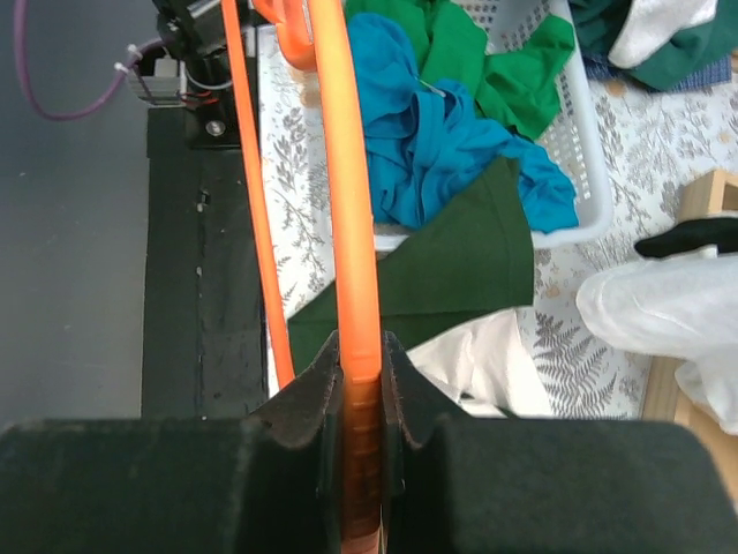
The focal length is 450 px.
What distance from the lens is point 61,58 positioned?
524 mm

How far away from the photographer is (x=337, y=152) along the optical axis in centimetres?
10.3

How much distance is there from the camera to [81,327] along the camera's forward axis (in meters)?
0.453

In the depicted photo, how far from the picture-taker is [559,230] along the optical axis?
0.422 metres

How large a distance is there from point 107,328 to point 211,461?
49.5 cm

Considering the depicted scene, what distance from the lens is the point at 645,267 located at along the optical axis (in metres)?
0.301

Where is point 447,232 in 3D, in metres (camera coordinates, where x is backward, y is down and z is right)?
(-0.400, -0.044, 0.069)

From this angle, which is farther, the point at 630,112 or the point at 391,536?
the point at 630,112

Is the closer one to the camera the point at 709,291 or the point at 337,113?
the point at 337,113

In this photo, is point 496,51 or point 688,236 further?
point 496,51

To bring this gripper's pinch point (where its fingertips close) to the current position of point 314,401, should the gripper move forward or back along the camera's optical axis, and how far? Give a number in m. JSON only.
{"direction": "back", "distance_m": 0.063}

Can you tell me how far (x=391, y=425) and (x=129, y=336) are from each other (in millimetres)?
456

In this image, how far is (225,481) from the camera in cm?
3.1

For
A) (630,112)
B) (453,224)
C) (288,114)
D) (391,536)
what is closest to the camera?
(391,536)

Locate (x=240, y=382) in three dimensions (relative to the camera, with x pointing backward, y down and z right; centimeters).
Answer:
(-45.7, 10.1, -13.0)

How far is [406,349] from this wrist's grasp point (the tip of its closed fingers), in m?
0.321

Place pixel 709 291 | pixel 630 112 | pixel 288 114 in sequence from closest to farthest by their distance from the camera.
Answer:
pixel 709 291 < pixel 288 114 < pixel 630 112

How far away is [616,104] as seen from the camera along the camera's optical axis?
0.594 metres

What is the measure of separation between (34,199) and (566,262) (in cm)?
59.6

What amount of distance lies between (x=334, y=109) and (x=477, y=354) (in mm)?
393

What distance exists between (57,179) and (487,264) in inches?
18.24

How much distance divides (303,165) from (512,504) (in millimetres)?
521

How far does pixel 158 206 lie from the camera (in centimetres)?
49.3

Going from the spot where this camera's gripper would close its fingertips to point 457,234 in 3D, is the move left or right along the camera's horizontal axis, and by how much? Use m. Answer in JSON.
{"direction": "right", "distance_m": 0.079}

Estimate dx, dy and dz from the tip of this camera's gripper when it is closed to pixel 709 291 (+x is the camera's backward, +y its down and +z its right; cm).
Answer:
(-10.2, -1.4, 19.2)

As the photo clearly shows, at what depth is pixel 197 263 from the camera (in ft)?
1.579

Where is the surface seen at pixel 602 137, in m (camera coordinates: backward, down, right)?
(-0.577, -0.185, 0.300)
